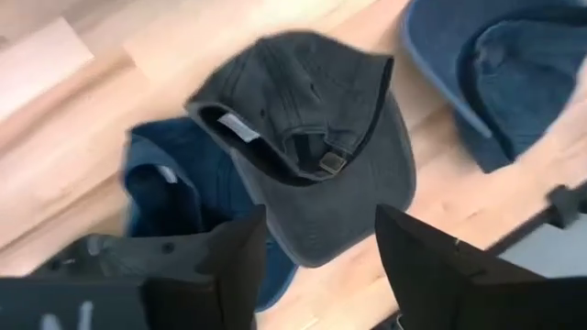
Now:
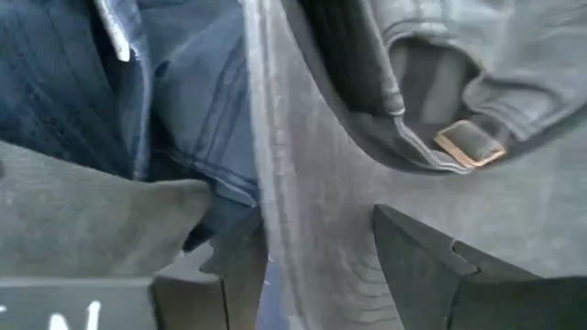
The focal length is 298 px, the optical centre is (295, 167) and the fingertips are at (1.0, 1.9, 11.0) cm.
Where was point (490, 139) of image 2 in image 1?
[339, 158]
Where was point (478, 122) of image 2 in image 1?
[333, 151]
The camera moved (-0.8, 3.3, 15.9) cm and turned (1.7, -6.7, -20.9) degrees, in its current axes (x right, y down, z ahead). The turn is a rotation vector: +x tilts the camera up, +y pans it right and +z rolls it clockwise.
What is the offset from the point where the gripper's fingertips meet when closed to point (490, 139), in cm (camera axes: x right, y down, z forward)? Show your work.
In image 1: (339, 158)
Lens distortion: small
Corrected for the turn = (339, 158) rotated by (-1.7, 6.7, 20.9) degrees = (373, 190)
Disparity in x = 373 − 490 = -117 px
Pixels from centre = 373 − 295 = 78 px
Depth = (focal length × move right − pixels from centre × move ahead) ÷ disparity = (298 × (-0.8) − 78 × 15.9) ÷ (-117) = (-238.4 − 1240.2) ÷ (-117) = -1478.6 ÷ (-117) = 12.6 cm
Right of the camera = (x − centre x) × depth ÷ focal length = (490 − 295) × 12.6 ÷ 298 = 8.2 cm
Down from the camera = (y − centre y) × depth ÷ focal length = (139 − 167) × 12.6 ÷ 298 = -1.2 cm
Offset = (right, down, depth) − fingertips = (8.2, -1.2, 12.6) − (1.0, 1.9, 11.0) = (7.2, -3.1, 1.6) cm
Would closing now pinch that exact spot? no
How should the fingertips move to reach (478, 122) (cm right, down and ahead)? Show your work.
In image 1: (333, 151)
Lens distortion: small
Corrected for the turn = (333, 151) rotated by (-1.7, 6.7, 20.9) degrees = (370, 181)
Disparity in x = 370 − 478 = -108 px
Pixels from centre = 370 − 295 = 75 px
Depth = (focal length × move right − pixels from centre × move ahead) ÷ disparity = (298 × (-0.8) − 75 × 15.9) ÷ (-108) = (-238.4 − 1192.5) ÷ (-108) = -1430.9 ÷ (-108) = 13.2 cm
Right of the camera = (x − centre x) × depth ÷ focal length = (478 − 295) × 13.2 ÷ 298 = 8.1 cm
Down from the camera = (y − centre y) × depth ÷ focal length = (122 − 167) × 13.2 ÷ 298 = -2.0 cm
Offset = (right, down, depth) − fingertips = (8.1, -2.0, 13.2) − (1.0, 1.9, 11.0) = (7.1, -3.9, 2.2) cm
Would closing now pinch that exact spot? no
